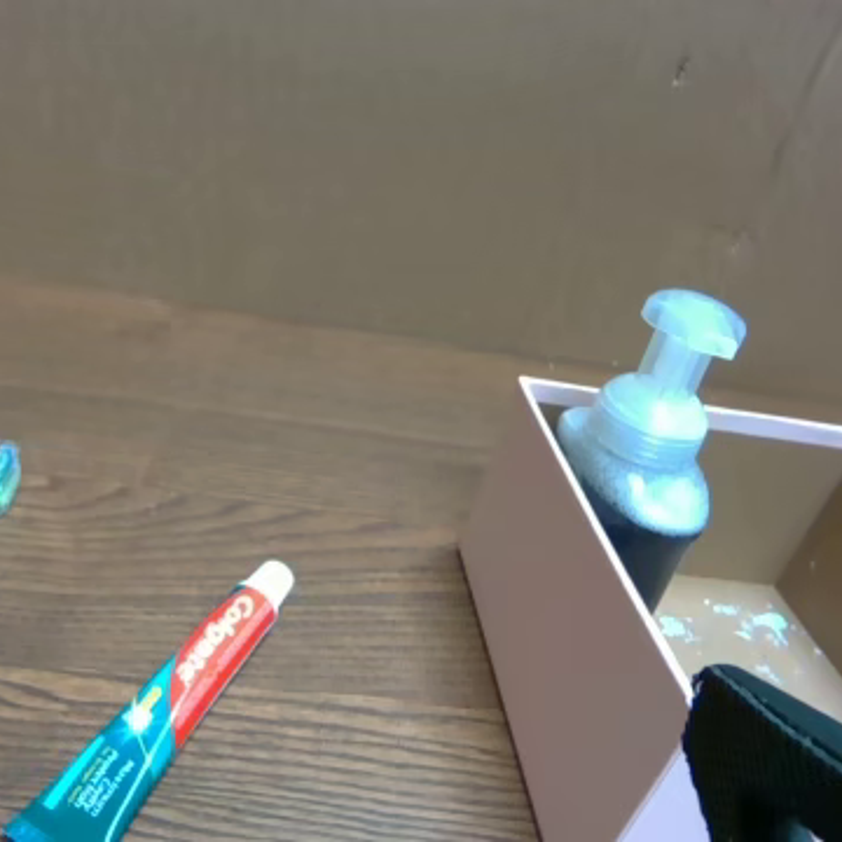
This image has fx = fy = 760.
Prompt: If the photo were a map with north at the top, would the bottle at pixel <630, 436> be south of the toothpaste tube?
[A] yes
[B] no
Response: B

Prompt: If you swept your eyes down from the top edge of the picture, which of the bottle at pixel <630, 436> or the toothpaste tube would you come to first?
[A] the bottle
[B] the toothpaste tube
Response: A

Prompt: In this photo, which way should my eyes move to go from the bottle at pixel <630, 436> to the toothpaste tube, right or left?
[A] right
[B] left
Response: B

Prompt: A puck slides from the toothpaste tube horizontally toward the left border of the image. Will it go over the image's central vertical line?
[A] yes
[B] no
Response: B

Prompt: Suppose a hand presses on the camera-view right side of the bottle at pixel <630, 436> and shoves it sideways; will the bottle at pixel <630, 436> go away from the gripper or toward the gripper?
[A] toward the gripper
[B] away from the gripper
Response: A

